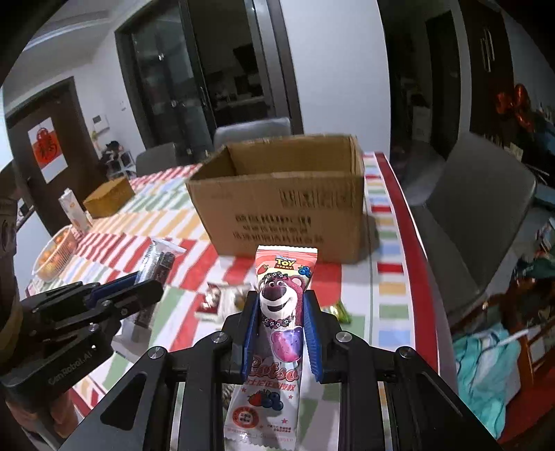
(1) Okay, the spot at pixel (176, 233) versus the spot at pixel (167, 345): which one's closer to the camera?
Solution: spot at pixel (167, 345)
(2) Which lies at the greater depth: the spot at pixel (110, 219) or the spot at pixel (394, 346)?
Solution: spot at pixel (110, 219)
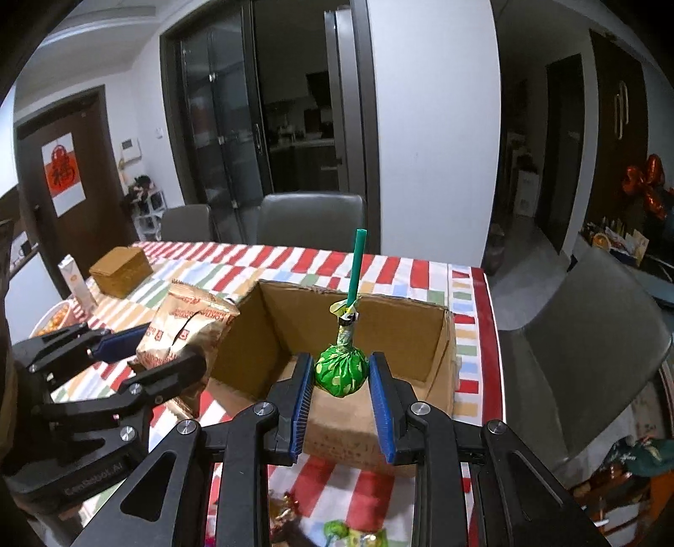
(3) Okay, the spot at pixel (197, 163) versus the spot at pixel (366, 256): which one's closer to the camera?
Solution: spot at pixel (366, 256)
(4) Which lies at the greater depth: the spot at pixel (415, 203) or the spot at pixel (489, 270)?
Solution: spot at pixel (489, 270)
